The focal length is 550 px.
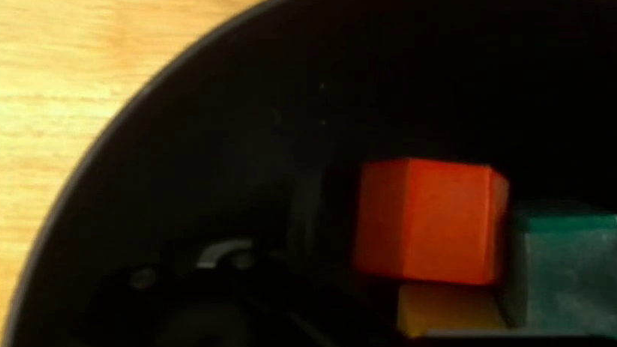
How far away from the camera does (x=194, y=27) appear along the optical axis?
0.171 m

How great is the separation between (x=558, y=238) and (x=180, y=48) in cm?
12.0

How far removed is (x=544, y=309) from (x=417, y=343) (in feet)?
0.170

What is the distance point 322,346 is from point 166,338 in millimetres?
34

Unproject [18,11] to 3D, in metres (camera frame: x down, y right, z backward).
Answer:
(-0.049, -0.088, -0.173)

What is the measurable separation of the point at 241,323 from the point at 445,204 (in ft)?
0.175

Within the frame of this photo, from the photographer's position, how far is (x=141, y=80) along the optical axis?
0.562 feet

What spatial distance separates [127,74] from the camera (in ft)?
0.562

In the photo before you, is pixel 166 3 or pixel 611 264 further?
pixel 166 3

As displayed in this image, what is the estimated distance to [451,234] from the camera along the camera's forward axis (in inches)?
5.04

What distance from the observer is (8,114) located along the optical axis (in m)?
0.173

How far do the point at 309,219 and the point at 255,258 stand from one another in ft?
0.150

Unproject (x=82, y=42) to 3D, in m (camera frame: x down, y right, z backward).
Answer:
(-0.040, -0.068, -0.172)

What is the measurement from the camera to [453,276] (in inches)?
5.02

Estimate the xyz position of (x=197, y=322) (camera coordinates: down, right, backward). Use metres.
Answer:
(0.030, -0.022, -0.113)

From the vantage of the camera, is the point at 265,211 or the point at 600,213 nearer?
the point at 600,213

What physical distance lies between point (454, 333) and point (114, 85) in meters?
0.126

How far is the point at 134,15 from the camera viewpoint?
17.1 cm

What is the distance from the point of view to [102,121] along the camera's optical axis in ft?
0.563

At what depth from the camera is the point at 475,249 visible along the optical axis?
12.8 centimetres
